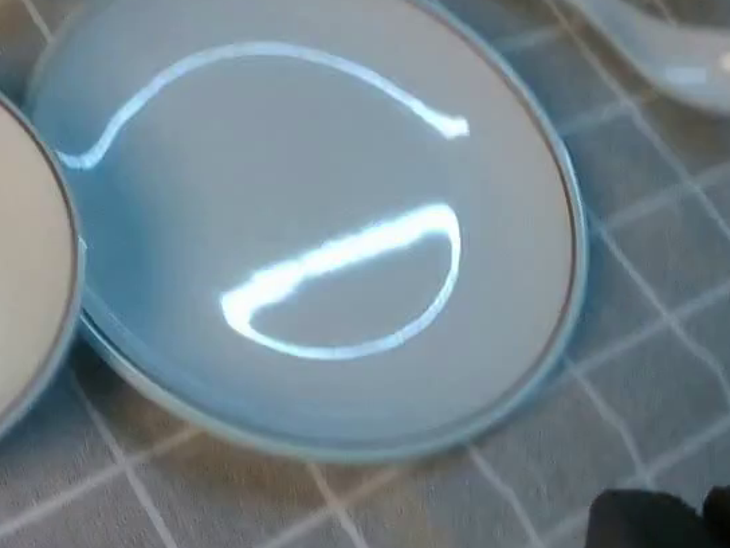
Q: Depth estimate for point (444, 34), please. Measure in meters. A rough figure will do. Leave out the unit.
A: 0.42
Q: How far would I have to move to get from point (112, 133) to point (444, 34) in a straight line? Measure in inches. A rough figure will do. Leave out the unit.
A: 5
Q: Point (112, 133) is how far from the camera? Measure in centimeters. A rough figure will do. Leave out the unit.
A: 36
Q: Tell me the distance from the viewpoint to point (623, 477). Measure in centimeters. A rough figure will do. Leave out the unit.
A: 38
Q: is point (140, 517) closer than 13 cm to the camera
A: no
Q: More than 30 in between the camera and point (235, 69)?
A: no
